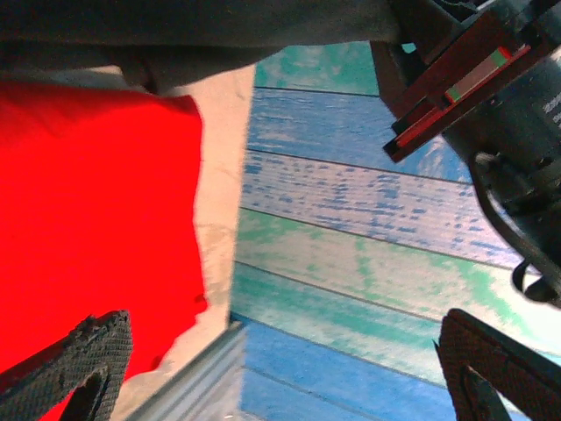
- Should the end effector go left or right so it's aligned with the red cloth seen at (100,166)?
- I'd say left.
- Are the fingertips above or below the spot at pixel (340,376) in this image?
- In the image, the fingertips are above the spot at pixel (340,376).
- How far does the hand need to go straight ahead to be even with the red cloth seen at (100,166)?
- Still 120 millimeters.
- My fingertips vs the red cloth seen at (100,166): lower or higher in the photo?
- In the photo, the fingertips appear lower than the red cloth seen at (100,166).
